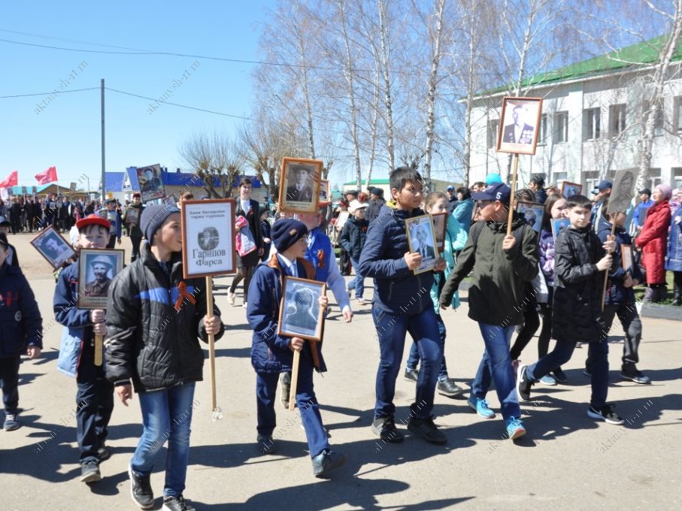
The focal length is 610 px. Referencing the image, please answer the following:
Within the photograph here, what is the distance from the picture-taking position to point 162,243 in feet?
12.0

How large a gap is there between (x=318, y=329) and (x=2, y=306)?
7.99 feet

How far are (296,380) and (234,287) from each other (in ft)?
23.6

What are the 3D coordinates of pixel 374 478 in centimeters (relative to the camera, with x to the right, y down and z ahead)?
(23, 154, 420)

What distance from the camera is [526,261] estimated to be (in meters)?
4.87

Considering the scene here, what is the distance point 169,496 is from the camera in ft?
11.9

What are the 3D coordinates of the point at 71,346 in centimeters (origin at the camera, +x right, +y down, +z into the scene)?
(-191, 64, 433)

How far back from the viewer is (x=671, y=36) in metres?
17.7

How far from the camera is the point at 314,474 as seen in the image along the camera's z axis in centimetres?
420

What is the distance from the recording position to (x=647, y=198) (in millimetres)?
12434

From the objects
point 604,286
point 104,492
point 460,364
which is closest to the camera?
point 104,492

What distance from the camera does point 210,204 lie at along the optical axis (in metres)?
3.80

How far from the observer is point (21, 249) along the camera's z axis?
922 inches

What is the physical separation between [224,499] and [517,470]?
2024 millimetres

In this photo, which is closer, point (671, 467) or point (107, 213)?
point (671, 467)

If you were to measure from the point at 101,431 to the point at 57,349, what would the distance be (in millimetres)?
3897

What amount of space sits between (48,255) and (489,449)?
3.78 m

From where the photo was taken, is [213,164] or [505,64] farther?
[213,164]

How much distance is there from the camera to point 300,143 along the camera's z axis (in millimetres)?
33288

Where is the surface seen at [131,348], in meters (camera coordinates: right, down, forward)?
(-1.21, 0.54, 3.53)

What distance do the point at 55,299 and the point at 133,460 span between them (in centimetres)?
148

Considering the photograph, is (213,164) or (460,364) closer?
(460,364)

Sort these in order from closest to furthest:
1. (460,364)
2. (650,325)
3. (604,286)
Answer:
(604,286) < (460,364) < (650,325)
